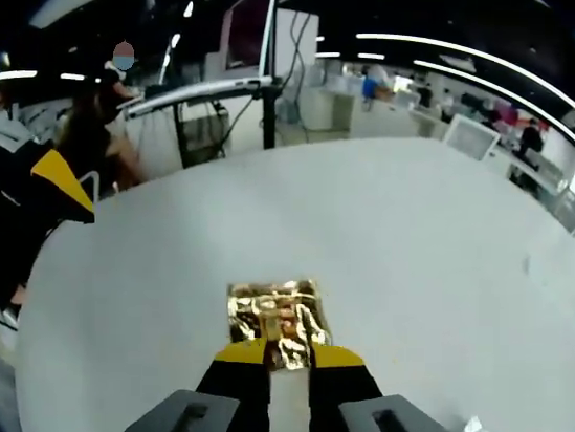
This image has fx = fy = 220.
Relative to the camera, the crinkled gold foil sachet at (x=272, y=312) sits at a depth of 5.2 inches.
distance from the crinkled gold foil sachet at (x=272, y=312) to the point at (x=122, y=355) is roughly 4.5 inches
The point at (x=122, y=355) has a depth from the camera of 3.7 inches.
